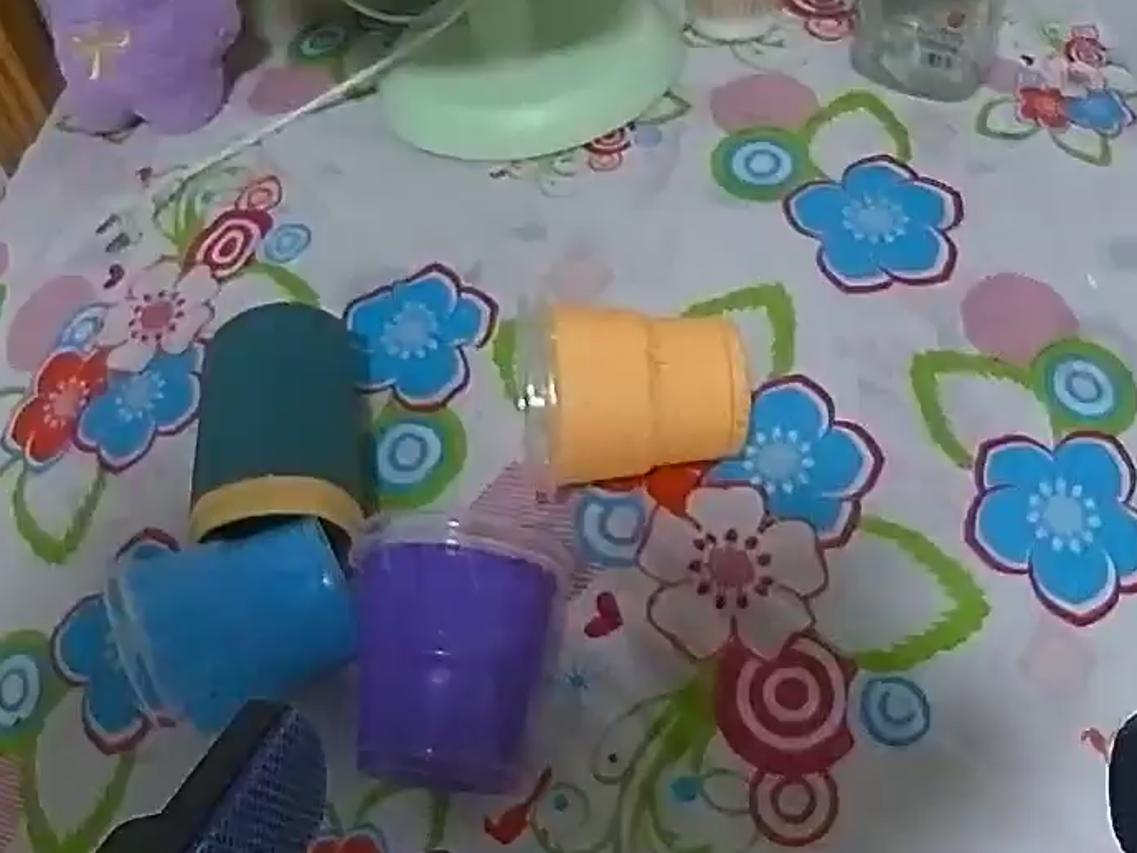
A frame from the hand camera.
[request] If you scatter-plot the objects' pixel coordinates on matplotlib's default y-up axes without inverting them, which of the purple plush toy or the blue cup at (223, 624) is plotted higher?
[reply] The blue cup.
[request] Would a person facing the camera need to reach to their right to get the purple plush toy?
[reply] Yes.
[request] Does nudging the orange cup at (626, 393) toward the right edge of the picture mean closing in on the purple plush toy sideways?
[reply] No.
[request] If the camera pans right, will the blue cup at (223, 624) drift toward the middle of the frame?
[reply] No.
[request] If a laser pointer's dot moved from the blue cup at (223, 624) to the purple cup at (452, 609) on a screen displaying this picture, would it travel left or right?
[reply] Right.
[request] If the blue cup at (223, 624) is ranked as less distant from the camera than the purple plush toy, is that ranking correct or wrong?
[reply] Correct.
